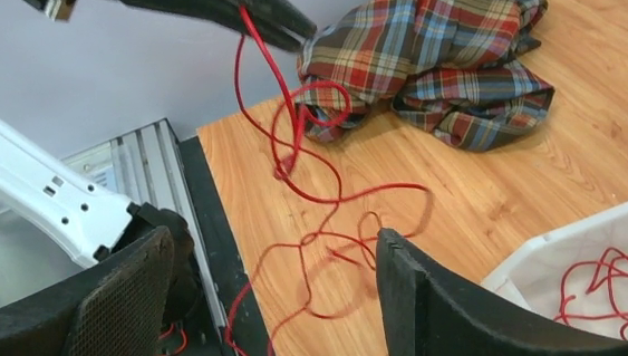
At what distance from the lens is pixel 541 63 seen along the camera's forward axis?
66.6cm

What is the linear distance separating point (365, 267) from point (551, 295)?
0.181m

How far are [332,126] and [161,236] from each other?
478 mm

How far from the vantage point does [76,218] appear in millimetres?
383

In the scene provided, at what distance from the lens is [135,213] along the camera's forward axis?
0.410 meters

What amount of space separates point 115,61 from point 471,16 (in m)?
0.463

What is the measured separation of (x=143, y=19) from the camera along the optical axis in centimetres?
60.8

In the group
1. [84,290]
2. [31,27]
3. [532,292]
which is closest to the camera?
[84,290]

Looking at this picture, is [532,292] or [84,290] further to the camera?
[532,292]

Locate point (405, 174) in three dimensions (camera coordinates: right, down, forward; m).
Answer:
(0.110, -0.004, 0.587)

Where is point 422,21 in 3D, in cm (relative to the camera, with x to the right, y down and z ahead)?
(12.9, -18.7, 57.8)

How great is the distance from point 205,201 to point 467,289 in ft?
1.813

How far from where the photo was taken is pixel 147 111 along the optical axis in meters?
0.705

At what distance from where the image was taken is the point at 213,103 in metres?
0.739

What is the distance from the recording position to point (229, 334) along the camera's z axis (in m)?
0.494

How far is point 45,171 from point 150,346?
0.315 metres

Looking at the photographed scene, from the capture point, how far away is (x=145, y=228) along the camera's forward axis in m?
0.413

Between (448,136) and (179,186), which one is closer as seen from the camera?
(448,136)

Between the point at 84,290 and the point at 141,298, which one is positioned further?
the point at 141,298

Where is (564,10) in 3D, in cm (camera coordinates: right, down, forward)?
(37.4, -25.0, 72.5)

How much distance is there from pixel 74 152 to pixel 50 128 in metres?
0.054

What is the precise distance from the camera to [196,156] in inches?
26.67

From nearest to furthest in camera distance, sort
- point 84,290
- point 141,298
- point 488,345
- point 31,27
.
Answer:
1. point 488,345
2. point 84,290
3. point 141,298
4. point 31,27
